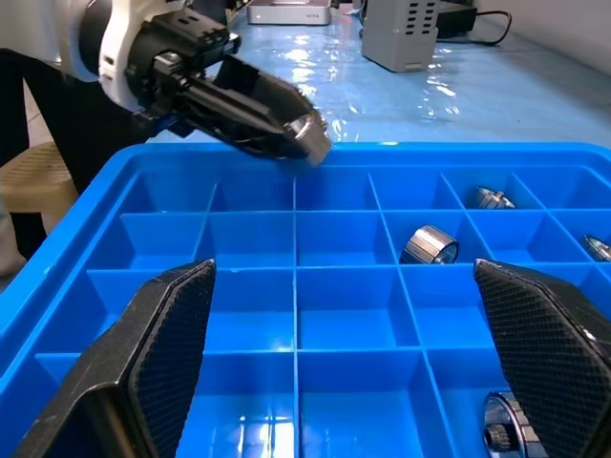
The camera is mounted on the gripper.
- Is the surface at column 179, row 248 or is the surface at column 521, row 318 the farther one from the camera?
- the surface at column 179, row 248
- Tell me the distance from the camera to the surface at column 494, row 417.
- 14.9 centimeters
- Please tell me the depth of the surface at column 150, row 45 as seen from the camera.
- 18.8 centimeters
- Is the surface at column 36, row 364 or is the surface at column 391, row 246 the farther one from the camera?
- the surface at column 391, row 246
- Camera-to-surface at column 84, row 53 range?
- 20.5 centimeters
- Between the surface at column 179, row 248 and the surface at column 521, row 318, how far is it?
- 19.9 centimeters
